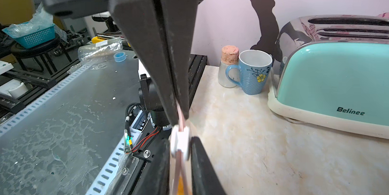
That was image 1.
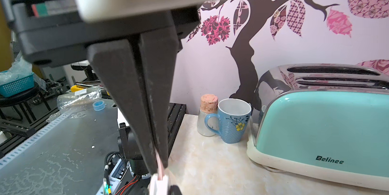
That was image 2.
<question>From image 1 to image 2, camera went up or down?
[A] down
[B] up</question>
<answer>[B]</answer>
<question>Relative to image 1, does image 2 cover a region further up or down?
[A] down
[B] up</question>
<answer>[B]</answer>
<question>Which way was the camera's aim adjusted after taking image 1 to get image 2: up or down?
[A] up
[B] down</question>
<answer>[A]</answer>
